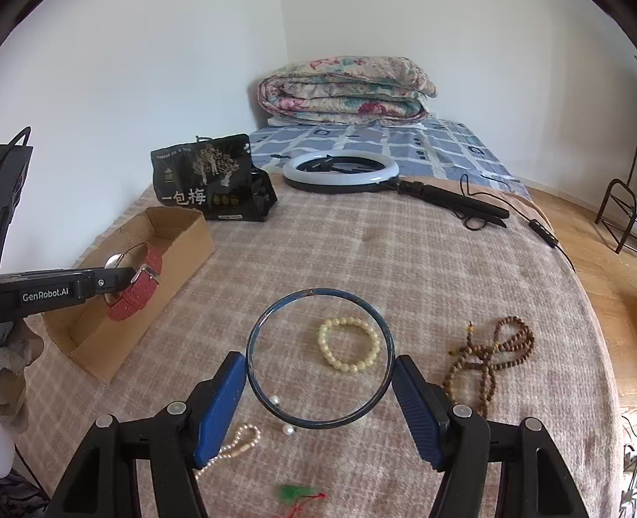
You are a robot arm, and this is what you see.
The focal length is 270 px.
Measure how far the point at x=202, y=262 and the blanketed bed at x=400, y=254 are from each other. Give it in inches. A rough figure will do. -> 11
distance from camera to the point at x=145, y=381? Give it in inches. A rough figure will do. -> 8
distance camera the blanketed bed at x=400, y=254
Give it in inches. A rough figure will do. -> 13
